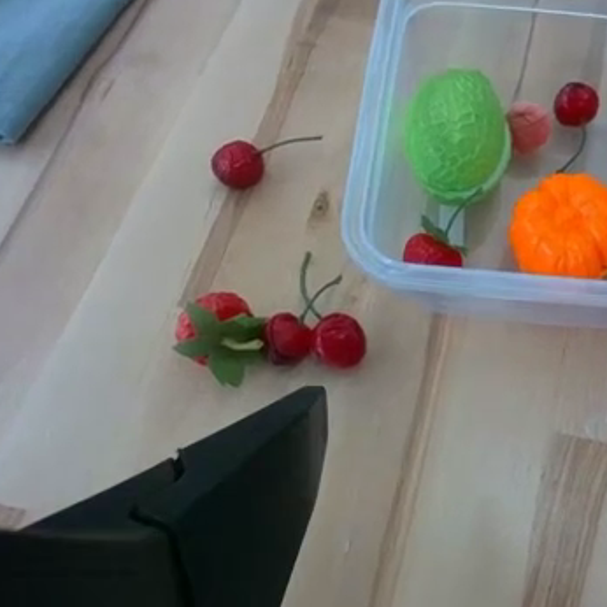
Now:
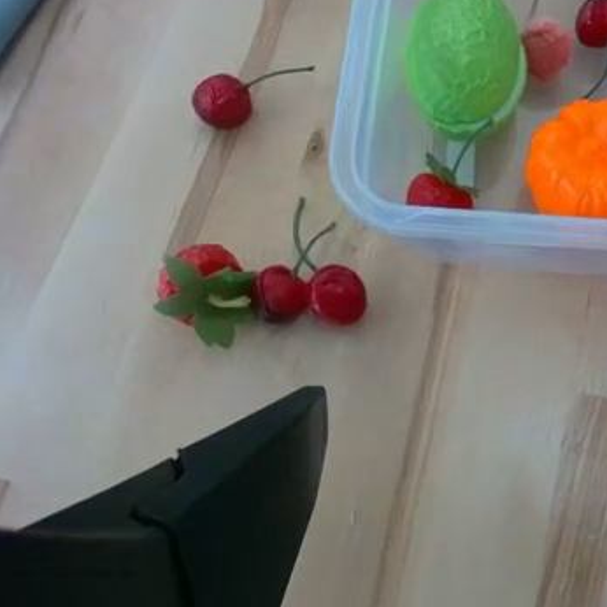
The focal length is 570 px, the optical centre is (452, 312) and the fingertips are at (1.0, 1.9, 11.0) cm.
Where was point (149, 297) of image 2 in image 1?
[168, 339]
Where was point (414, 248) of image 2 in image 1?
[410, 299]
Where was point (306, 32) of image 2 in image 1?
[314, 106]
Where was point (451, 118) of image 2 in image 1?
[445, 186]
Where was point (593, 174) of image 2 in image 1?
[569, 238]
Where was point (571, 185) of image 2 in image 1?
[549, 247]
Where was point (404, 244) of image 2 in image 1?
[400, 296]
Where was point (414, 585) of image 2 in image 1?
out of view
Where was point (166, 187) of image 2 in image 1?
[183, 240]
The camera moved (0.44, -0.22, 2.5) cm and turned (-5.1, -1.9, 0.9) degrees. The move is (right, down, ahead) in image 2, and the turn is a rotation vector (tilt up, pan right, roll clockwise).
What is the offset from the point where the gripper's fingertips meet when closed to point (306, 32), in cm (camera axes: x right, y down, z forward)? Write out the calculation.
In image 1: (314, 106)
Lens distortion: small, but the shift is too small to rely on once the turn is undone
Depth ~ 27.6 cm
Right of the camera = (x - centre x) * depth / focal length = (306 - 452) * 27.6 / 570 = -7.1 cm
Down from the camera = (y - centre y) * depth / focal length = (32 - 312) * 27.6 / 570 = -13.6 cm
From the fingertips = (right, down, depth) - fingertips = (-7.1, -13.6, 27.6) - (1.0, 1.9, 11.0) = (-8.1, -15.5, 16.6) cm
Between the fingers? no
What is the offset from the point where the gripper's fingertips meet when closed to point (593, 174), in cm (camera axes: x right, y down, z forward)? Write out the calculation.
In image 1: (569, 238)
Lens distortion: small
Corrected for the turn = (569, 238) rotated by (5.1, 1.9, -0.9) degrees = (589, 183)
Shift in y = 183 - 174 = 9 px, too small to triangulate
Depth ~ 20.6 cm
Right of the camera = (x - centre x) * depth / focal length = (593 - 452) * 20.6 / 570 = 5.1 cm
Down from the camera = (y - centre y) * depth / focal length = (174 - 312) * 20.6 / 570 = -5.0 cm
From the fingertips = (right, down, depth) - fingertips = (5.1, -5.0, 20.6) - (1.0, 1.9, 11.0) = (4.1, -6.9, 9.6) cm
Between the fingers? no
